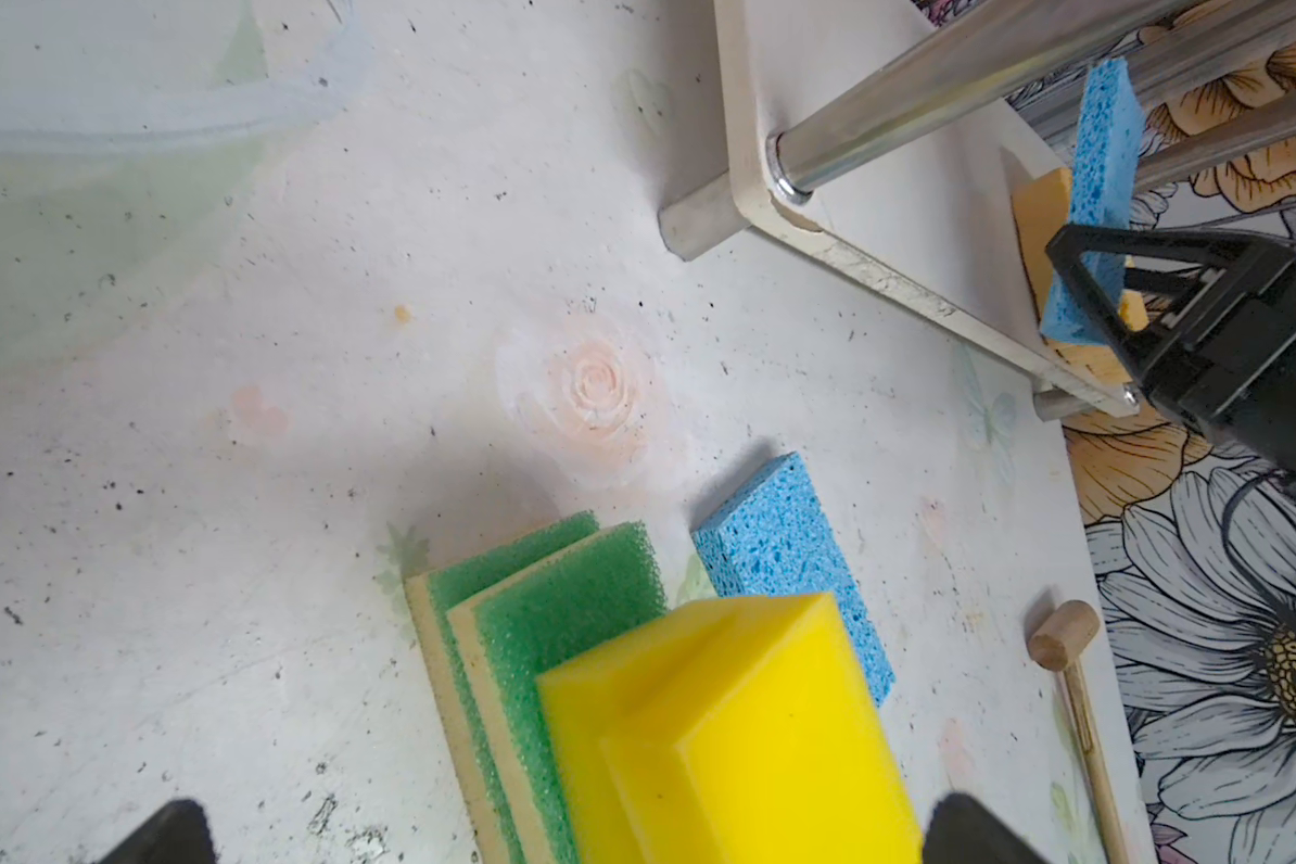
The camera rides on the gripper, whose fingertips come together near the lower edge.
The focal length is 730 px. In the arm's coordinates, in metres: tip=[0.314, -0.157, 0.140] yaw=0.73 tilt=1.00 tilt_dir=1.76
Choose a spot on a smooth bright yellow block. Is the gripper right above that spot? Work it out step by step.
Smooth bright yellow block: pixel (754, 765)
Going straight down, the gripper lands at: (253, 780)
Gap right in the image ≈ 0.076 m
Gap up in the image ≈ 0.004 m
Image right, in the arm's axes = (cos(yaw), sin(yaw)) = (cos(0.73), sin(0.73)) = (0.745, 0.667)
Image up, in the arm's axes = (-sin(yaw), cos(yaw)) = (-0.667, 0.745)
Move = gap right × image right + gap up × image up = 0.076 × (0.745, 0.667) + 0.004 × (-0.667, 0.745) = (0.054, 0.054) m
Target = tip + move = (0.314, -0.157) + (0.054, 0.054) = (0.368, -0.103) m
Distance to move = √(0.054² + 0.054²) = 0.076 m
Lined up (within 0.02 m)? 0.076 ≥ 0.02, so no
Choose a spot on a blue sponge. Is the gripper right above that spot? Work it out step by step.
Blue sponge: pixel (769, 548)
Going straight down, the gripper lands at: (253, 780)
Gap right in the image ≈ 0.204 m
Gap up in the image ≈ 0.076 m
Image right, in the arm's axes = (cos(yaw), sin(yaw)) = (cos(0.73), sin(0.73)) = (0.745, 0.667)
Image up, in the arm's axes = (-sin(yaw), cos(yaw)) = (-0.667, 0.745)
Move = gap right × image right + gap up × image up = 0.204 × (0.745, 0.667) + 0.076 × (-0.667, 0.745) = (0.101, 0.193) m
Target = tip + move = (0.314, -0.157) + (0.101, 0.193) = (0.415, 0.036) m
Distance to move = √(0.101² + 0.193²) = 0.218 m
Lined up (within 0.02 m)? 0.218 ≥ 0.02, so no
